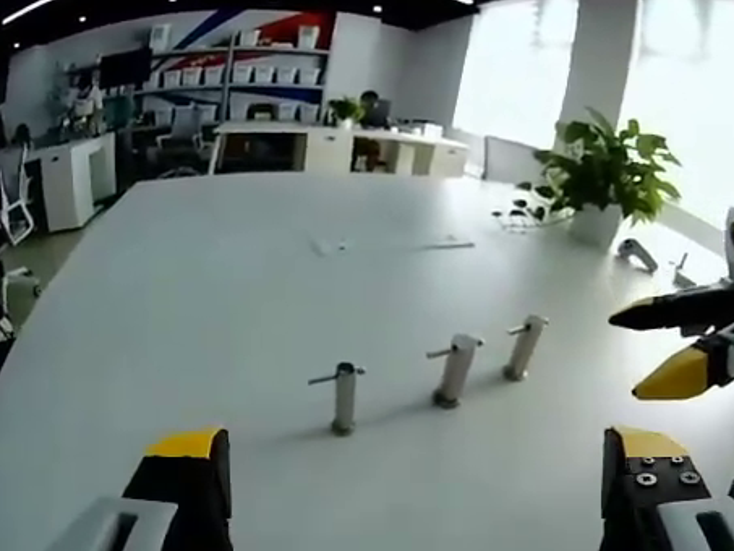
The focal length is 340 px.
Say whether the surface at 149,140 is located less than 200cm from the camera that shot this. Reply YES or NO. NO.
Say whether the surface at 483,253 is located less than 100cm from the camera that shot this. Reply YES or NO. YES.
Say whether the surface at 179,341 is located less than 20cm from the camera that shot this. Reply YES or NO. NO.
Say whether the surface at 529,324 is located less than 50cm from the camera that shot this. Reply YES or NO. YES.
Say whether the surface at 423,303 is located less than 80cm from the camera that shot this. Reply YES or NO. YES.
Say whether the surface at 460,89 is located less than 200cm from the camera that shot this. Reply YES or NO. NO.
